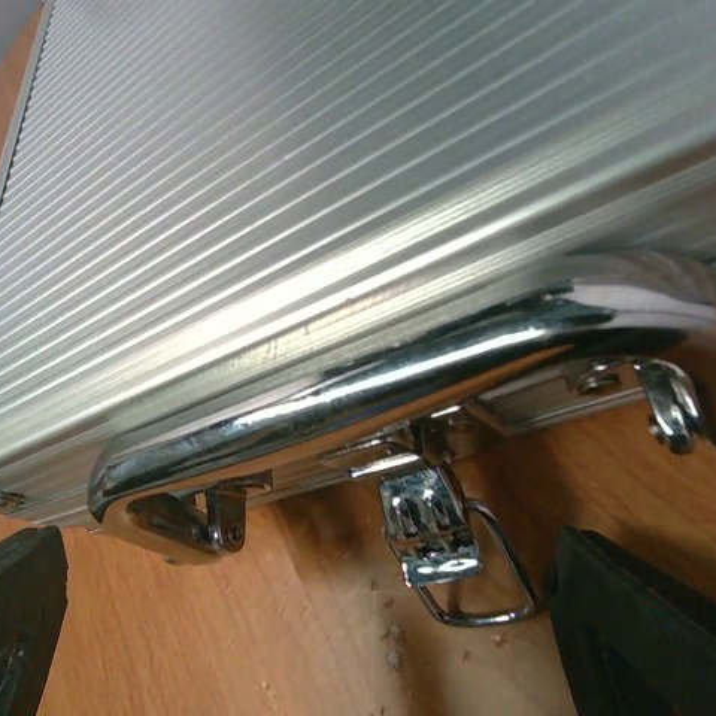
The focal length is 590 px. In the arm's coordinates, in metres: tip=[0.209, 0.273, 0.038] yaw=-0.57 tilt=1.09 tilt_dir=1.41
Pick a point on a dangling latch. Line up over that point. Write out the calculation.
Dangling latch: at (437, 525)
Spot straight below the gripper: (399, 586)
Gap right in the picture ≈ 0.019 m
Gap up in the picture ≈ 0.005 m
Picture right, in the arm's axes = (cos(yaw), sin(yaw)) = (cos(-0.57), sin(-0.57)) = (0.842, -0.540)
Picture up, in the arm's axes = (-sin(yaw), cos(yaw)) = (0.540, 0.842)
Move = gap right · picture right + gap up · picture up = 0.019 · (0.842, -0.540) + 0.005 · (0.540, 0.842) = (0.019, -0.006) m
Goal = tip + move = (0.209, 0.273) + (0.019, -0.006) = (0.228, 0.267) m
Length of the move = √(0.019² + (-0.006)²) = 0.01992 m
Already lined up (within 0.02 m)? 0.01992 < 0.02, so yes
